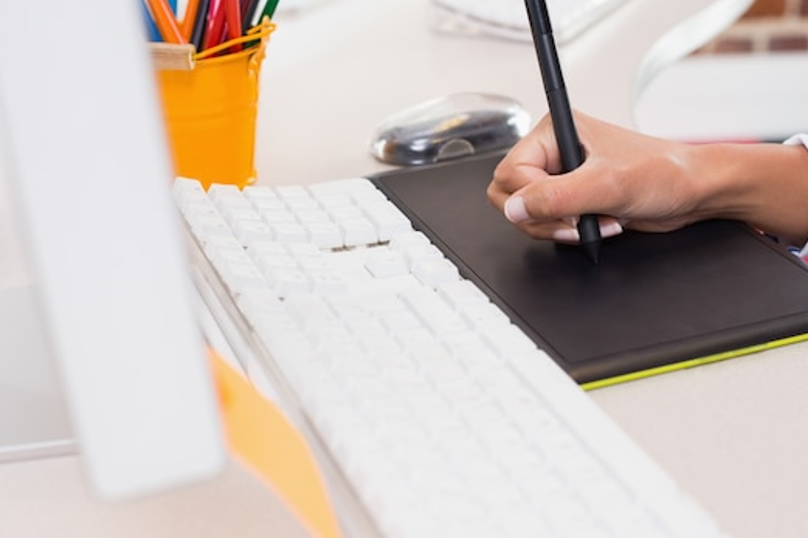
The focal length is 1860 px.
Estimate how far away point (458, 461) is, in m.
0.746
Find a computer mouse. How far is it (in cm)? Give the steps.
Pixel: (450, 129)
Edges: (371, 143), (529, 115)
Span in the image = sqrt((529 - 371)^2 + (143 - 115)^2) = 160 px
True span ≈ 9.6 cm
Depth = focal length * true span / span in the image = 1860 * 9.6 / 160 = 111.6 cm
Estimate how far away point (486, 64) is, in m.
1.300
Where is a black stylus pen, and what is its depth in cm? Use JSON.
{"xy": [557, 98], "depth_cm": 97.5}
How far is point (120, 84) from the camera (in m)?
0.647
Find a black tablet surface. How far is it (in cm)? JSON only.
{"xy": [627, 282], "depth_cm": 91.1}
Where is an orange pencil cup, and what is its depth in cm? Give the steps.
Pixel: (216, 110)
Edges: (202, 183), (233, 39)
Span in the image = sqrt((233 - 202)^2 + (183 - 39)^2) = 147 px
True span ≈ 8.4 cm
Depth = focal length * true span / span in the image = 1860 * 8.4 / 147 = 106.3 cm
